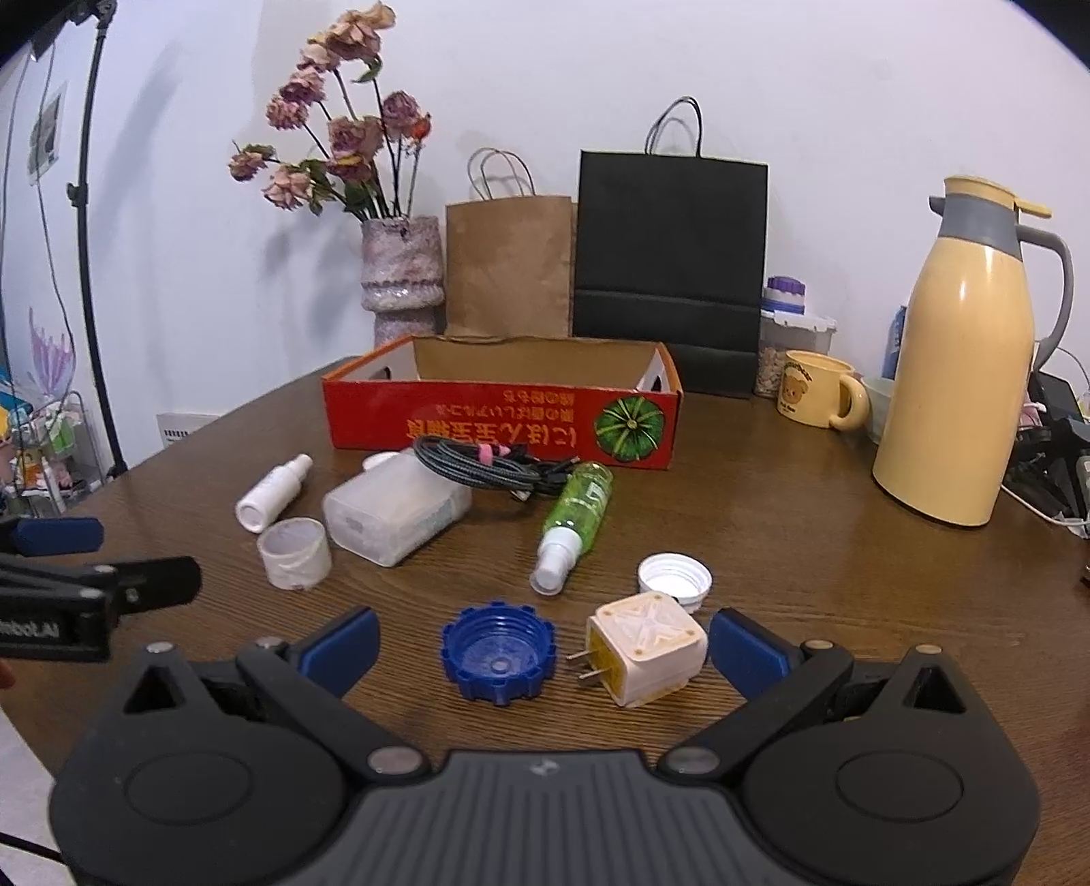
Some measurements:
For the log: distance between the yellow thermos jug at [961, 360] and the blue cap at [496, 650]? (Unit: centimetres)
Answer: 41.5 centimetres.
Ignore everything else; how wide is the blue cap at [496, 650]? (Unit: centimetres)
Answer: 5.2 centimetres.
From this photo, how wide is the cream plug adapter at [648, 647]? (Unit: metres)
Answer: 0.059 metres.
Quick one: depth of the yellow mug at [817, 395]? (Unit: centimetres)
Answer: 54.1 centimetres.
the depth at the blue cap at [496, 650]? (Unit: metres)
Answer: 0.230 metres.
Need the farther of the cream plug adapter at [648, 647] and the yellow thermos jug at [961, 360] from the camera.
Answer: The yellow thermos jug.
